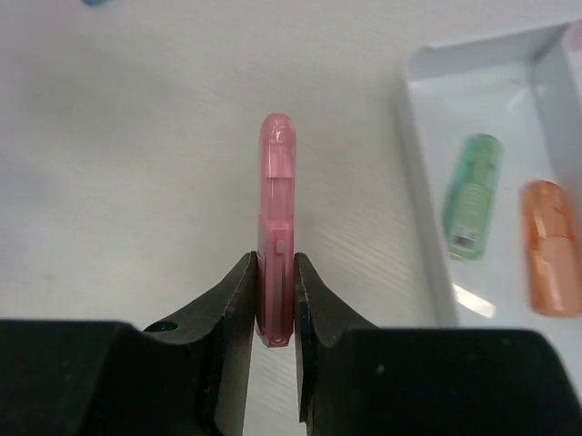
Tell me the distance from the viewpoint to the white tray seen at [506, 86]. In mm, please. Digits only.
246
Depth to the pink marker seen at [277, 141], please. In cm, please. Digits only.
12.2
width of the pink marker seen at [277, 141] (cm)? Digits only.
1.2
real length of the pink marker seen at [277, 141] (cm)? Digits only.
8.1
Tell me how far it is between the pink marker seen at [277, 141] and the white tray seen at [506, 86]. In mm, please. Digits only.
210
